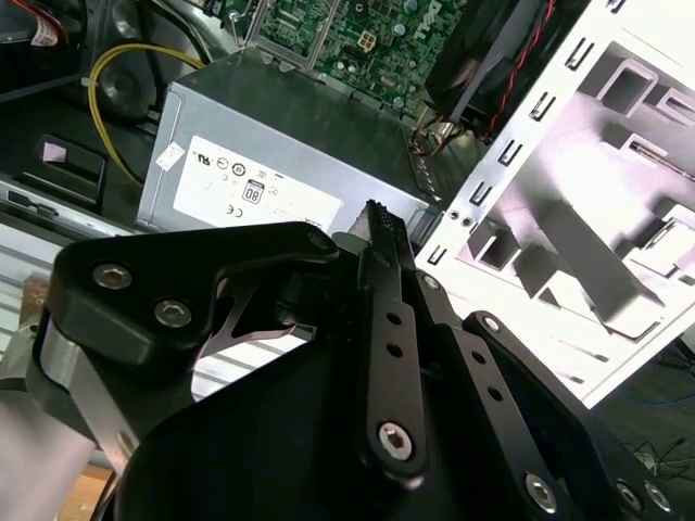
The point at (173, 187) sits 21.6 centimetres from the camera.
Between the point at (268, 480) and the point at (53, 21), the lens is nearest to the point at (268, 480).
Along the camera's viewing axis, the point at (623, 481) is 7.8 centimetres out.
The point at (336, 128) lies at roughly 24.7 centimetres from the camera.
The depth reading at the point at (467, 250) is 41.0 centimetres.
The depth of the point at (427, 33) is 29.9 centimetres.
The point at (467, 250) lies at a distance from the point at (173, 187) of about 28.2 centimetres.
